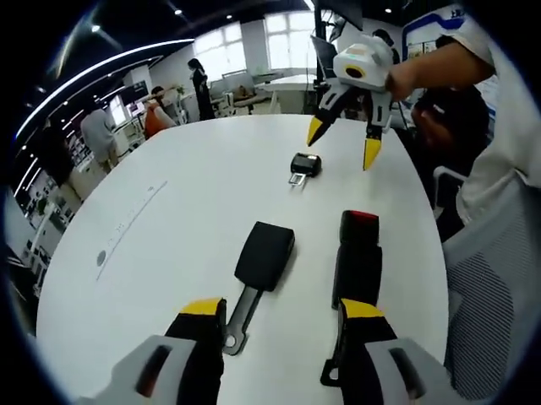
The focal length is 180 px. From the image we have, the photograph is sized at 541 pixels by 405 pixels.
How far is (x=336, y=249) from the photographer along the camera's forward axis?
0.212 meters

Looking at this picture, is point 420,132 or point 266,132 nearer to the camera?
point 266,132

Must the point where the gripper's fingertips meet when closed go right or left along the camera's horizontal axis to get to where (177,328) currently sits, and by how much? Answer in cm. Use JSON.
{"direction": "left", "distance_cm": 5.2}

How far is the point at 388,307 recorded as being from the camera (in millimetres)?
152

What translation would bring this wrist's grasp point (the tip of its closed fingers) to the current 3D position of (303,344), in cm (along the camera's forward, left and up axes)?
(2.5, -2.2, -6.8)

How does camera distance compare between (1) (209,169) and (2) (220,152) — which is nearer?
(1) (209,169)

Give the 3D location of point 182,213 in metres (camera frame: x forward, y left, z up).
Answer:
(0.282, 0.167, 0.003)

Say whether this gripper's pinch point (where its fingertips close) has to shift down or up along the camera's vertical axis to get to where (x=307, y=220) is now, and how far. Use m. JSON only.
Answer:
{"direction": "up", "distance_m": 0.051}

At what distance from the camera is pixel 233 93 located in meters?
2.128

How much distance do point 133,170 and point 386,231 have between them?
72.5cm

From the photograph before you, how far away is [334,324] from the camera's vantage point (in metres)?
0.151

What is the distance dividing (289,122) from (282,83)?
152.0 cm

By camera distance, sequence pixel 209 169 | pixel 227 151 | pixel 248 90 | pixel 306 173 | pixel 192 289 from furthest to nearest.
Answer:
pixel 248 90 → pixel 227 151 → pixel 209 169 → pixel 306 173 → pixel 192 289

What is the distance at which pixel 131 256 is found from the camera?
0.735 feet

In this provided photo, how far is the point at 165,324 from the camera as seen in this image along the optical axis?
15.3 centimetres

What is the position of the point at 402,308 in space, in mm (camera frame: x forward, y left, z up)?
(146, -142, -106)

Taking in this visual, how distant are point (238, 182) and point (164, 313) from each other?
250 mm

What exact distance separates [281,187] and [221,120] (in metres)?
0.536

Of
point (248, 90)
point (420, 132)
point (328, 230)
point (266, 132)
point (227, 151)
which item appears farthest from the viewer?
point (248, 90)

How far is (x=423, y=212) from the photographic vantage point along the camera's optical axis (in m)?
0.232

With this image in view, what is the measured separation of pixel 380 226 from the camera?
0.227m

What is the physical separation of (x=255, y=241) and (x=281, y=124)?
450 millimetres

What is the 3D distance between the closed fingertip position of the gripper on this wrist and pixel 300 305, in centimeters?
6.9

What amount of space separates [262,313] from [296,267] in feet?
0.218

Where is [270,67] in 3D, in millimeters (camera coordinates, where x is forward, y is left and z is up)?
(3363, 172, 3716)

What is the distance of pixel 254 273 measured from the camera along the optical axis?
0.177 meters
